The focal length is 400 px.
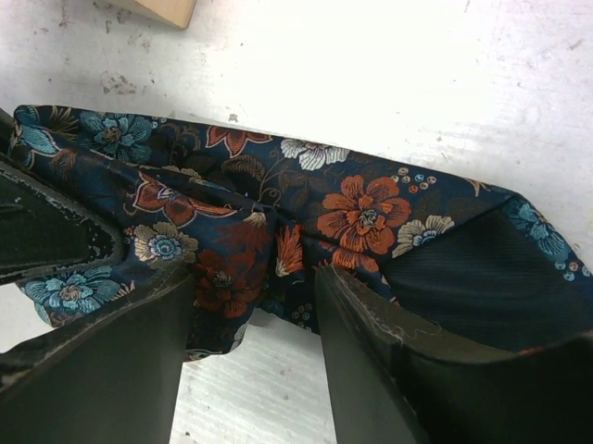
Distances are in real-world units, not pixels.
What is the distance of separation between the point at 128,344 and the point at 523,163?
0.133m

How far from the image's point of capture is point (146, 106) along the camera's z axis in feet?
0.599

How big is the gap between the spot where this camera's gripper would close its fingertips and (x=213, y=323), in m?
0.024

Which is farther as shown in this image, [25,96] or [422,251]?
[25,96]

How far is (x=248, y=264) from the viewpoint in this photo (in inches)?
5.33

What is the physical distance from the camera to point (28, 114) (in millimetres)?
130

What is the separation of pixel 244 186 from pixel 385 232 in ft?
0.187

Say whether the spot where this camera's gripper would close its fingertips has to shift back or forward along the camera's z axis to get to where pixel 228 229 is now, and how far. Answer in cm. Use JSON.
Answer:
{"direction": "back", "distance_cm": 1.9}

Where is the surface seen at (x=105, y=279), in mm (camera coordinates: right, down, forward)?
(-71, 21, 143)

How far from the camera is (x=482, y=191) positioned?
0.135 metres

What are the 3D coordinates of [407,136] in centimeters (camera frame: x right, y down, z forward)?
(4.0, -3.1, 15.0)

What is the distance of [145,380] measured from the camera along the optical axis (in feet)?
0.292

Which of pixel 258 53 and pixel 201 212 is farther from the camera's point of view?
pixel 258 53

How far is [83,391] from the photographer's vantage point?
5.8cm

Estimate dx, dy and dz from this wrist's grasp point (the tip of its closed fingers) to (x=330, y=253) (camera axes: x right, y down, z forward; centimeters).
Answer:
(2.8, -0.6, 0.1)

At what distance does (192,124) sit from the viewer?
0.165 meters

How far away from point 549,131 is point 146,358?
140mm

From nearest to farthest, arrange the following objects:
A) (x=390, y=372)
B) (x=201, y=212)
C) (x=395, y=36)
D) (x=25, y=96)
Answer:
1. (x=390, y=372)
2. (x=201, y=212)
3. (x=395, y=36)
4. (x=25, y=96)

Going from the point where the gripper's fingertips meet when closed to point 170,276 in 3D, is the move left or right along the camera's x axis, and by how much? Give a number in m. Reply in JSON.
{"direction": "left", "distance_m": 0.023}

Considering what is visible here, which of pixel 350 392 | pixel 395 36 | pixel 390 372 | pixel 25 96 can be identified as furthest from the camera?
pixel 25 96

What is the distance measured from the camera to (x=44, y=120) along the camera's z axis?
0.441 feet

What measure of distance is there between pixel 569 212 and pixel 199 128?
0.136 metres

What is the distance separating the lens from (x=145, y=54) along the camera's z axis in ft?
0.589

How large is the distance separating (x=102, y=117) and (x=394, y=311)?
0.128 meters

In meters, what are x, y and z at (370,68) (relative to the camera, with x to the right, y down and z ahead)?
(0.027, -0.057, 0.152)

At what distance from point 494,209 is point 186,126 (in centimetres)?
11.9

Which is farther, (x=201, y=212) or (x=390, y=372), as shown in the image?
(x=201, y=212)
